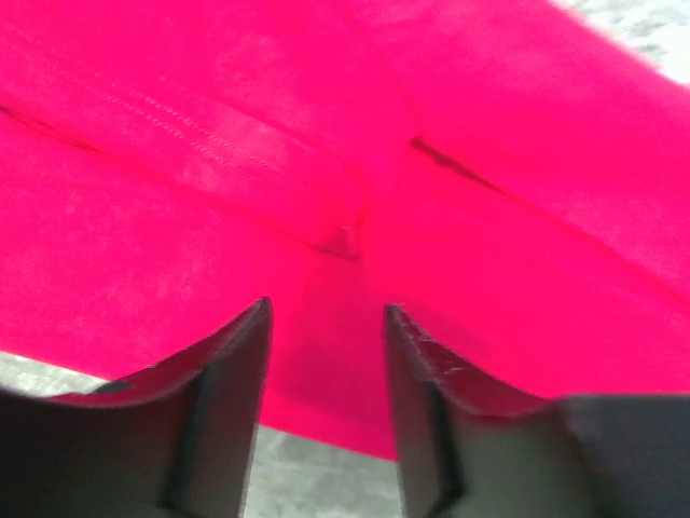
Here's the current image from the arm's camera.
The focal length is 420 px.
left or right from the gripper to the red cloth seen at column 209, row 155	Left.
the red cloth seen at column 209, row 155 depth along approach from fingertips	64 mm.
